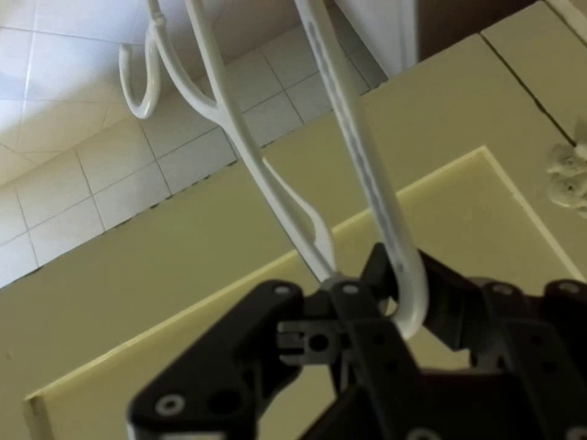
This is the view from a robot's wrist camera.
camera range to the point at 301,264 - 27 centimeters
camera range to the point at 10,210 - 71 centimeters
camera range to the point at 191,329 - 27 centimeters
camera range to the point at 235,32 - 66 centimeters
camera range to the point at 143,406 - 8 centimeters
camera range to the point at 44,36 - 54 centimeters
